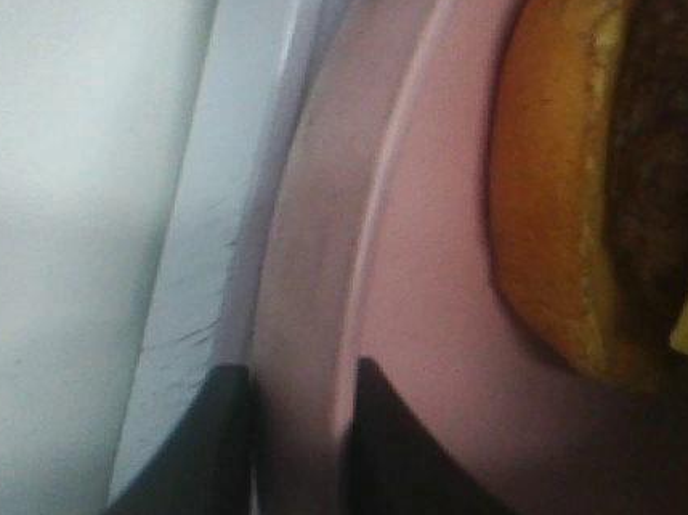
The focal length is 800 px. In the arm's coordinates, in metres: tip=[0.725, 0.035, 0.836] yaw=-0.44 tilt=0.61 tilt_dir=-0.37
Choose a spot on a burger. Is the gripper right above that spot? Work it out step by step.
Burger: pixel (605, 159)
Where the gripper would land: (65, 246)
Offset right in the image ≈ 0.066 m
Offset up in the image ≈ 0.032 m
Image right, in the arm's axes = (cos(yaw), sin(yaw)) = (cos(-0.44), sin(-0.44)) = (0.905, -0.426)
Image up, in the arm's axes = (-sin(yaw), cos(yaw)) = (0.426, 0.905)
Move = offset right · image right + offset up · image up = 0.066 · (0.905, -0.426) + 0.032 · (0.426, 0.905) = (0.073, 0.001) m
Target = tip + move = (0.725, 0.035) + (0.073, 0.001) = (0.798, 0.036) m
Length of the move = √(0.073² + 0.001²) = 0.073 m
Lined up (within 0.02 m)? 0.073 ≥ 0.02, so no
